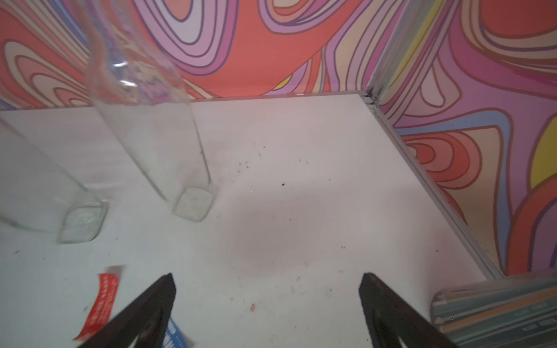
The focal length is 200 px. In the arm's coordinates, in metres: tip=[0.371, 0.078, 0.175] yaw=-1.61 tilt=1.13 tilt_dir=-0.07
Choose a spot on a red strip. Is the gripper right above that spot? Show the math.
Red strip: pixel (99, 314)
Going straight down, the gripper lands at: (259, 315)
Gap right in the picture ≈ -0.177 m
Gap up in the picture ≈ -0.002 m
Picture right, in the arm's axes = (cos(yaw), sin(yaw)) = (cos(-1.61), sin(-1.61)) = (-0.039, -0.999)
Picture up, in the arm's axes = (-sin(yaw), cos(yaw)) = (0.999, -0.039)
Move = gap right · picture right + gap up · picture up = -0.177 · (-0.039, -0.999) + (-0.002) · (0.999, -0.039) = (0.005, 0.177) m
Goal = tip + move = (0.371, 0.078) + (0.005, 0.177) = (0.376, 0.255) m
Length of the move = √(0.005² + 0.177²) = 0.177 m
Lined up (within 0.02 m)? 0.177 ≥ 0.02, so no
